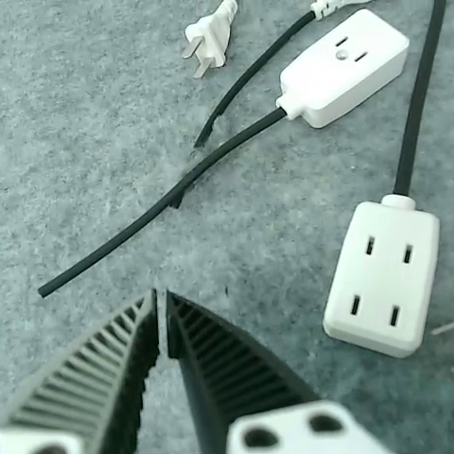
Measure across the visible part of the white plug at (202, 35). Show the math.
Actual size ≈ 2.3 cm
Endpoints: (186, 32), (228, 41)
Size in the image = sqrt((228 - 186)^2 + (41 - 32)^2) = 43 px
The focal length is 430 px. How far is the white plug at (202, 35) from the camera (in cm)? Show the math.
Depth = focal length * actual size / size in the image = 430 * 2.3 / 43 = 23.0 cm
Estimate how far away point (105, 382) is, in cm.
8.6
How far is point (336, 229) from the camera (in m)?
0.174
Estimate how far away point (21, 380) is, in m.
0.184
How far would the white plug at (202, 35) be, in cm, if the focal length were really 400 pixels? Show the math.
Depth = focal length * actual size / size in the image = 400 * 2.3 / 43 = 21.4 cm
